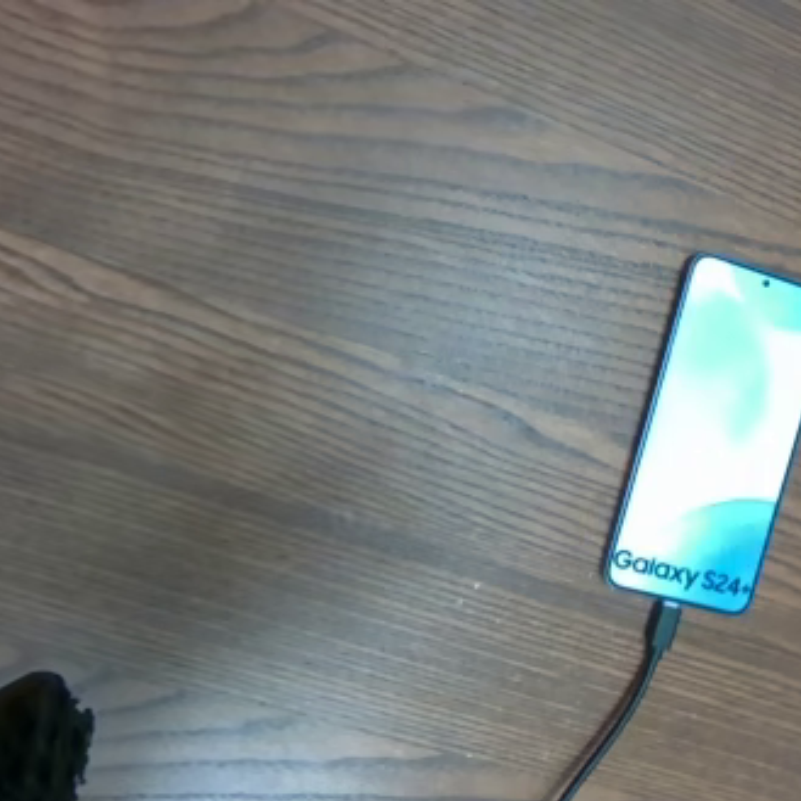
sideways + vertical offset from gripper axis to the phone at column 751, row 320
It's 13.1 centimeters to the right and 3.8 centimeters down.
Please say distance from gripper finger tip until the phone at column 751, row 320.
About 31.0 centimeters from the phone at column 751, row 320.
